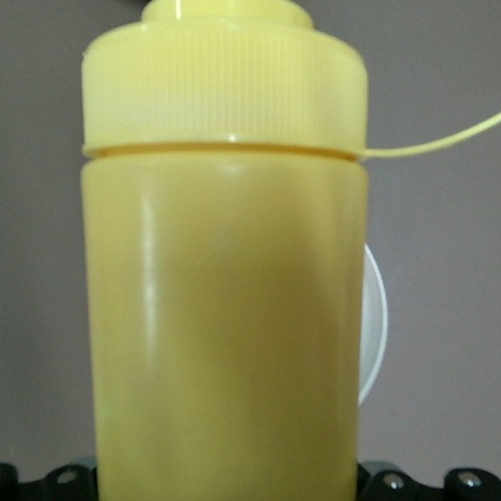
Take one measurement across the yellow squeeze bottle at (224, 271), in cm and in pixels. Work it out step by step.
Physical size ≈ 5.3 cm
Edge pixels: (87, 271), (361, 271)
Size in pixels = 361 - 87 = 274 px
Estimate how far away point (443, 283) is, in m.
0.32
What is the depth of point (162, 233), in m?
0.07
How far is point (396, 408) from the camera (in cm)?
32.9
